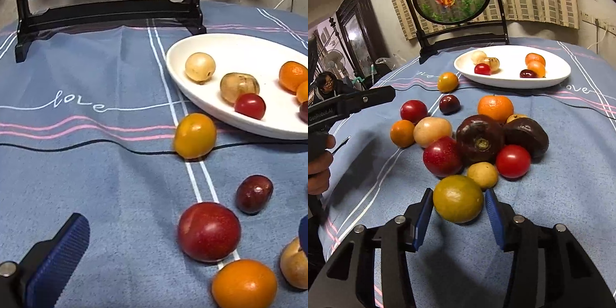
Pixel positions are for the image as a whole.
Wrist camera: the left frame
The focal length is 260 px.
Of the red plum seen at column 208, row 231 and the dark plum seen at column 254, row 194, which one is farther from the camera?
=> dark plum
Would the red plum seen at column 208, row 231 go between two walls 3 inches apart? Reply YES or NO.
=> YES
Can you estimate how wide the yellow-orange fruit seen at column 194, row 135 actually is (inches)? Leave out the unit.
=> 1.5
Estimate the distance from the camera to the yellow-orange fruit seen at column 194, row 135. Use inches. Leave out the unit.
=> 9.1
What distance separates the yellow-orange fruit seen at column 194, row 135 from the dark plum seen at column 254, row 194 (inches)? Leave out the unit.
=> 2.9
